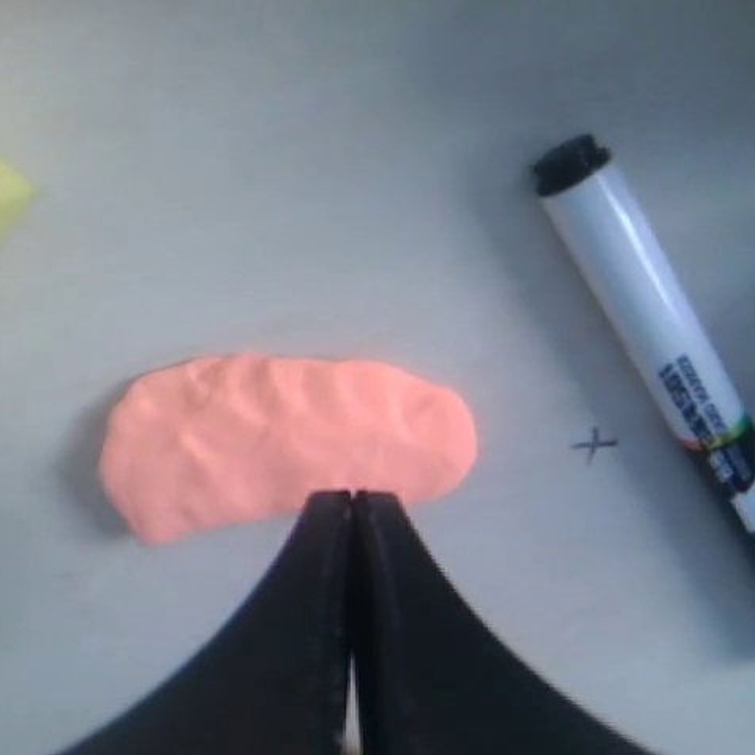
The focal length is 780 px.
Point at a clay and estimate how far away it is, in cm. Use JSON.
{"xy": [217, 439], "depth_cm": 17.2}
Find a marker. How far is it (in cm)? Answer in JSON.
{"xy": [588, 202], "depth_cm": 15.4}
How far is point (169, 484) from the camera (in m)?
0.175
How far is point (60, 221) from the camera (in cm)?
16.8
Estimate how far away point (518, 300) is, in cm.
17.3
